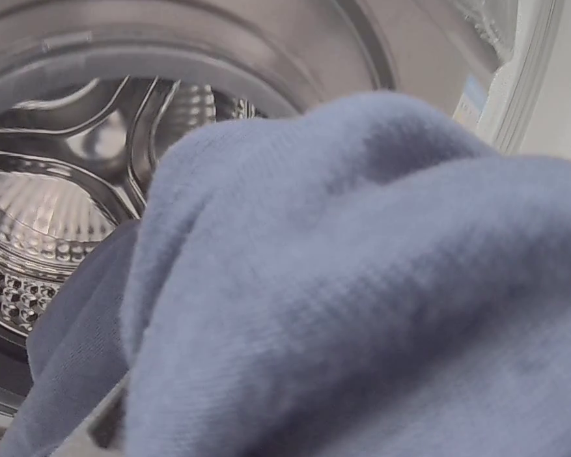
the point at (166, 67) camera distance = 13.8 cm
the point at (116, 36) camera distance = 11.8 cm
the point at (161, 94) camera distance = 40.2 cm
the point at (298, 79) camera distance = 19.1 cm
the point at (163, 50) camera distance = 13.2 cm
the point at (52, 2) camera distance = 9.7 cm
